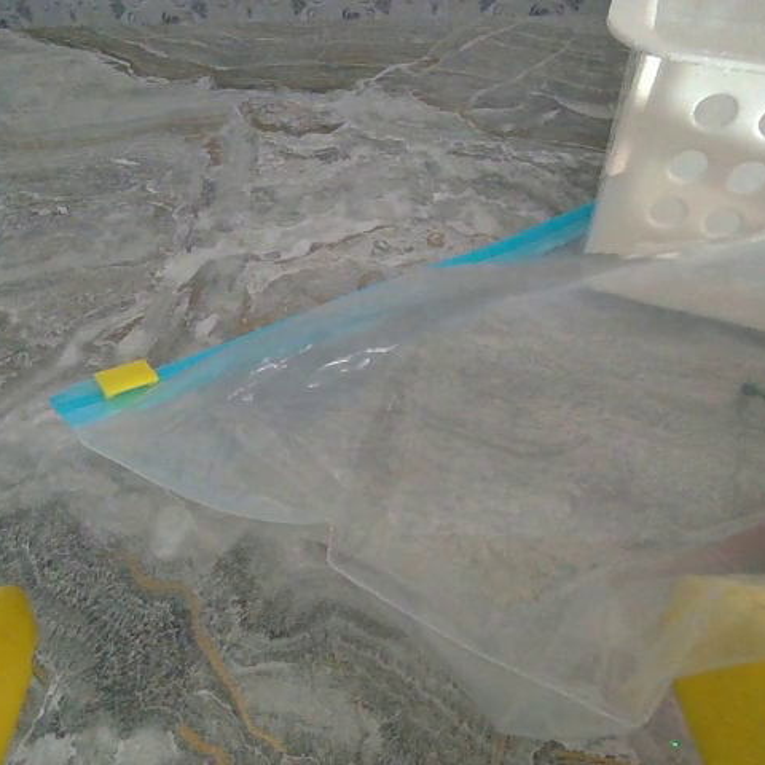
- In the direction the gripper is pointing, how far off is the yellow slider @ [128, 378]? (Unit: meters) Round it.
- 0.11 m
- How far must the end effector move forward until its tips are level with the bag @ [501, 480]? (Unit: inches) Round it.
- 3 in
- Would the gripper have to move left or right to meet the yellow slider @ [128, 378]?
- left
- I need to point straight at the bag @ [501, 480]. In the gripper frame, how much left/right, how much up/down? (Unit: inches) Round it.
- right: 2 in, then down: 1 in
